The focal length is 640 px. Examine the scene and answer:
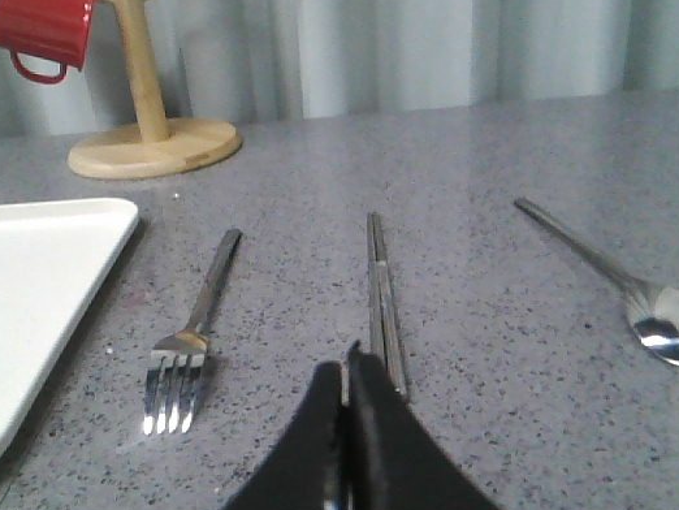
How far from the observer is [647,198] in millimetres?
422

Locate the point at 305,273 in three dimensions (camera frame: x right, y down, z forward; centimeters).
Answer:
(-2.0, 1.1, 36.2)

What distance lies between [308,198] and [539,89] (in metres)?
0.339

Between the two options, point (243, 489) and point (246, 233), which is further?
point (246, 233)

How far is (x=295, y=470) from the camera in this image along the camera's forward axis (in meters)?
0.079

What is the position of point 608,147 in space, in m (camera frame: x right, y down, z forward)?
(0.216, -0.086, 0.515)

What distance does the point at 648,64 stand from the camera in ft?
2.184

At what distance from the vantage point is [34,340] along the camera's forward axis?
1.042 ft

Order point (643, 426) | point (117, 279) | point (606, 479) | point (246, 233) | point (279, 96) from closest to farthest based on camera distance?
1. point (606, 479)
2. point (643, 426)
3. point (117, 279)
4. point (246, 233)
5. point (279, 96)

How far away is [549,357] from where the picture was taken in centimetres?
28.0

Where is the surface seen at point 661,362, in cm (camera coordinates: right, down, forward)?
(13.5, 4.5, 27.3)

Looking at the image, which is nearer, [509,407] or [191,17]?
[509,407]

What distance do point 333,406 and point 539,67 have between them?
0.639 metres

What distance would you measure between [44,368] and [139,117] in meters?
0.340

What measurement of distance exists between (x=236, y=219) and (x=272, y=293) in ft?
0.356

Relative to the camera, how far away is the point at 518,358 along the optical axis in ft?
0.922

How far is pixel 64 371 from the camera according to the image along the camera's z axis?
0.969 feet

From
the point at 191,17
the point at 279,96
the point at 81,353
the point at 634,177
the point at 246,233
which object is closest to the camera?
the point at 81,353

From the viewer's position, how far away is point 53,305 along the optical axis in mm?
346

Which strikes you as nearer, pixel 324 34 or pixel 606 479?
pixel 606 479

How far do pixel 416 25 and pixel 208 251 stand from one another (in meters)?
0.362

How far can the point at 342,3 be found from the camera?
0.610 m

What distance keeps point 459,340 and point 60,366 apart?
0.184m
